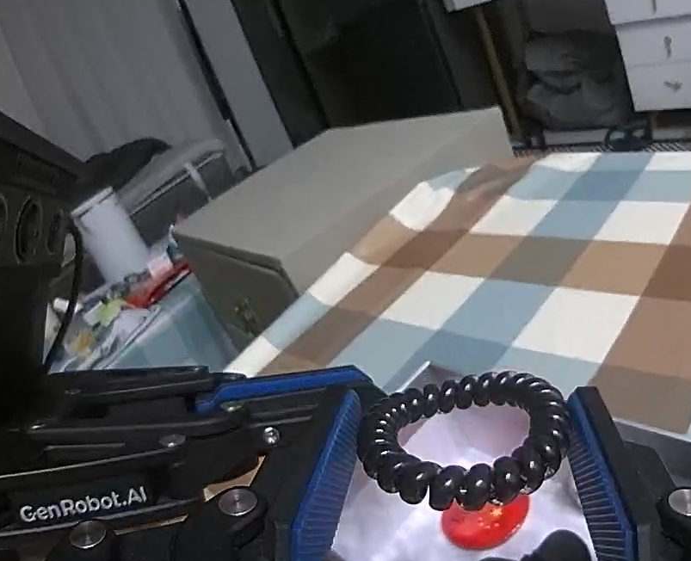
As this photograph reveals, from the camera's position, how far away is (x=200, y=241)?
0.695 meters

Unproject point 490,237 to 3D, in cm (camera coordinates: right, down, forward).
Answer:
(12.6, -3.7, 44.9)

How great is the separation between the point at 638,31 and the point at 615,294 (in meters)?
1.427

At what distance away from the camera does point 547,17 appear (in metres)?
1.855

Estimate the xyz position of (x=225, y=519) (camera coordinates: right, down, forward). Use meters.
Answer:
(-0.021, 0.037, 0.077)

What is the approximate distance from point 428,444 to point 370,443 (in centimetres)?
13.8

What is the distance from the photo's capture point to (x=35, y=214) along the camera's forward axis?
156 mm

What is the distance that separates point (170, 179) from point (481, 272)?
152.9 centimetres

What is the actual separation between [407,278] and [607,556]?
38.2 centimetres

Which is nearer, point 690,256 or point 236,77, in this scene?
point 690,256

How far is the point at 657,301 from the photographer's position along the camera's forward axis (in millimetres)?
285

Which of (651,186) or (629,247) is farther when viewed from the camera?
(651,186)

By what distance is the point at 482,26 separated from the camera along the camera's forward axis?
1796 millimetres

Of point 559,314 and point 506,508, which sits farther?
point 559,314

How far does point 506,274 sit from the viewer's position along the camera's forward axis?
0.387 metres

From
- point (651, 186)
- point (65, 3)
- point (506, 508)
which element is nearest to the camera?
point (506, 508)

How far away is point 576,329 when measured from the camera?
300 millimetres

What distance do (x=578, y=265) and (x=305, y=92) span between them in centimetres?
253.9

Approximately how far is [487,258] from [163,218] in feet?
4.781

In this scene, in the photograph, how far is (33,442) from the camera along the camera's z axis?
0.129 metres

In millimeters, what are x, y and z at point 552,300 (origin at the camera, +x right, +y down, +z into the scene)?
(138, 14, 336)

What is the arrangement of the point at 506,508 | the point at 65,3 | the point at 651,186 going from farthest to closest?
the point at 65,3, the point at 651,186, the point at 506,508

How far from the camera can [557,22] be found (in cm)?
184.1
